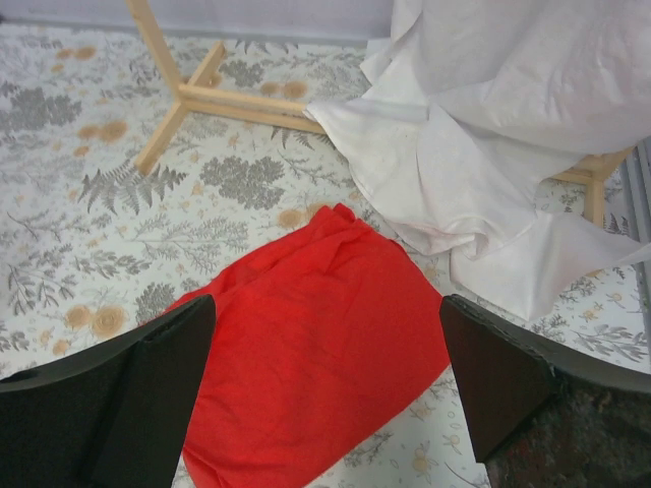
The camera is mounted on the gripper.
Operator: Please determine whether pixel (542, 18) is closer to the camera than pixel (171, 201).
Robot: Yes.
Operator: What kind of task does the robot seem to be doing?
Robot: Handling pieces of cloth
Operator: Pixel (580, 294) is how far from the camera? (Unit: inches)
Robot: 17.7 inches.
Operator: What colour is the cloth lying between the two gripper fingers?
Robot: Bright red
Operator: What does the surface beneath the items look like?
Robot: It is a pale surface printed with grey ferns, leaves and tan flower shapes.
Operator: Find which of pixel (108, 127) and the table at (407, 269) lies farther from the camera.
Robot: Pixel (108, 127).
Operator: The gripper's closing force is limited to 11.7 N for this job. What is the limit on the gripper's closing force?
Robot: The gripper's closing force is limited to 11.7 N.
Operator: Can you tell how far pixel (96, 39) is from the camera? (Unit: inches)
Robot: 28.7 inches.
